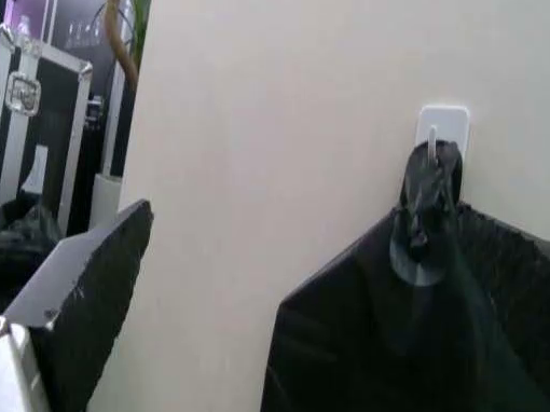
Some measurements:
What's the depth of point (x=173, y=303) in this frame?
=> Roughly 584 mm.
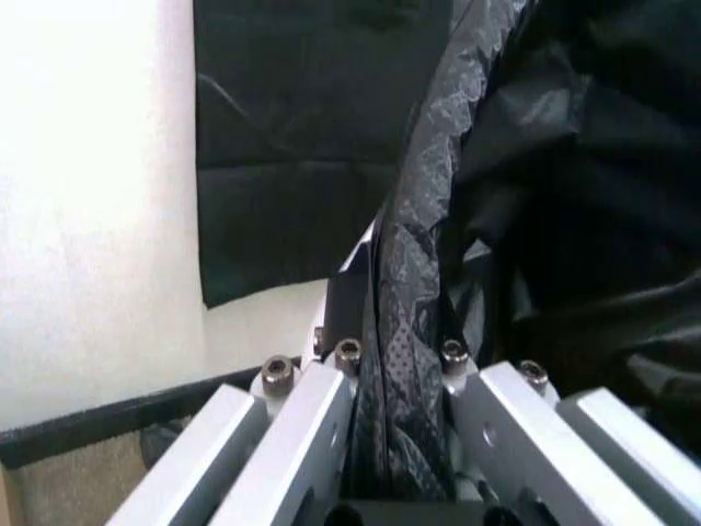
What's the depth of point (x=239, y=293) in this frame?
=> Roughly 379 mm.
